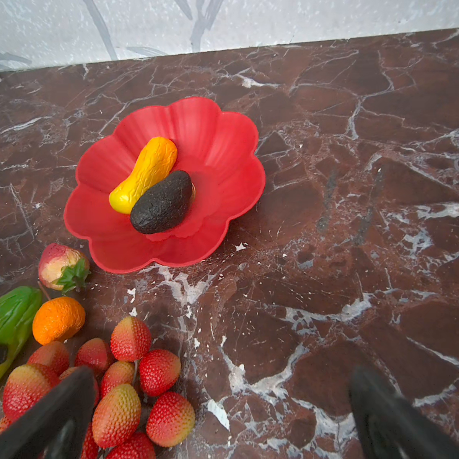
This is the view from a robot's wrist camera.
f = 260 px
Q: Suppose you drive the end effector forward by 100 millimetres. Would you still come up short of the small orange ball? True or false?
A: True.
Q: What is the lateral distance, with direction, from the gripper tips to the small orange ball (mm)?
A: left: 164
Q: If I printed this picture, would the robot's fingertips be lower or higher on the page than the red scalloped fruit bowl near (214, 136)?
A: Lower.
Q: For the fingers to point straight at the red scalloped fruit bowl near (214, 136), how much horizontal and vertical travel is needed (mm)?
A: left: 2 and up: 34
